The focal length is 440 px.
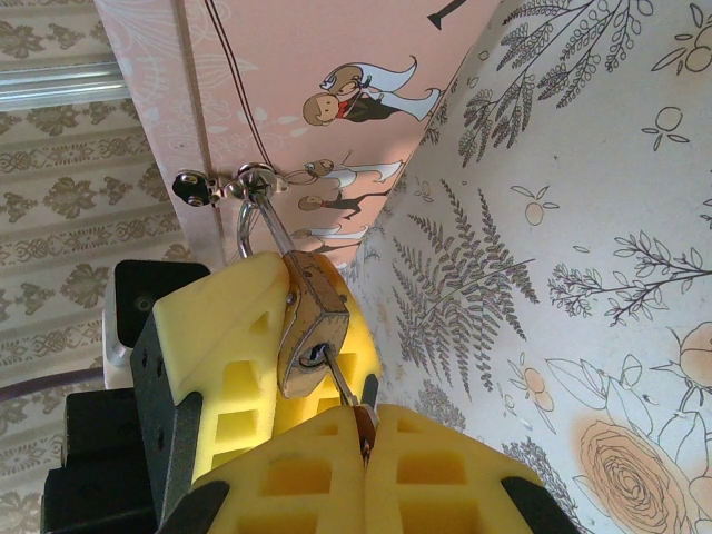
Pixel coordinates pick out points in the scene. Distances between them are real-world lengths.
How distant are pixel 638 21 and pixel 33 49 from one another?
2.602 ft

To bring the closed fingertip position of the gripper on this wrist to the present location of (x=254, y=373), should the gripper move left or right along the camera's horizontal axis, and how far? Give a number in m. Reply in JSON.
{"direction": "left", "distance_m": 0.027}

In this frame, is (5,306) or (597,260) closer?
(597,260)

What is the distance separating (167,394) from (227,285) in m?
0.03

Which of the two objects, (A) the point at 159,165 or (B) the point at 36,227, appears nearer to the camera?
(A) the point at 159,165

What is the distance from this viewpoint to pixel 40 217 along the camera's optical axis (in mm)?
645

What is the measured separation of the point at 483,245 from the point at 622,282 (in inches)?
2.53

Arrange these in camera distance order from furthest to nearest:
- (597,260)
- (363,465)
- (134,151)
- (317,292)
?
(134,151) > (597,260) > (317,292) > (363,465)

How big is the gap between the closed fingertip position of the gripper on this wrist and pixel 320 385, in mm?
26

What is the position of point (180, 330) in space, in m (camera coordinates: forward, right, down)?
(0.107, -0.044, 0.016)

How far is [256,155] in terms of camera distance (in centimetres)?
13.7

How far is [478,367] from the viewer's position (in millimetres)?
207

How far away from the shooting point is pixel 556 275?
0.474 ft

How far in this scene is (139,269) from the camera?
0.18 metres

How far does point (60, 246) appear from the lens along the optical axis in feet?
2.11

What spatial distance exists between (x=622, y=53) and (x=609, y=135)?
19 mm

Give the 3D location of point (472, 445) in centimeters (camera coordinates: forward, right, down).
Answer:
(7.3, 1.9, 3.0)

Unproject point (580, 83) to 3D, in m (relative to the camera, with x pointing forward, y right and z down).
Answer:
(0.118, 0.061, -0.050)

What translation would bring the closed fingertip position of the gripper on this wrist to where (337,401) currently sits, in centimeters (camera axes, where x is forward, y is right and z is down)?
(2.9, -0.7, 0.2)

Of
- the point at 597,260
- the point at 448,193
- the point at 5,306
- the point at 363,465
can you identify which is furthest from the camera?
the point at 5,306

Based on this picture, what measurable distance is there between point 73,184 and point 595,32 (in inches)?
29.67

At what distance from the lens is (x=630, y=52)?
0.339ft

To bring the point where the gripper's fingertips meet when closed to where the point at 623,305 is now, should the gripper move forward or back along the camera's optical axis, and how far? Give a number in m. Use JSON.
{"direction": "forward", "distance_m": 0.029}

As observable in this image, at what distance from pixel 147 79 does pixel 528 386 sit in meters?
0.17

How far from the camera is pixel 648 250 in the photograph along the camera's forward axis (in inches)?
4.39

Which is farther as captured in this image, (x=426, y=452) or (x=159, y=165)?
(x=159, y=165)

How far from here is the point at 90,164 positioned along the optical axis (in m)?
0.68
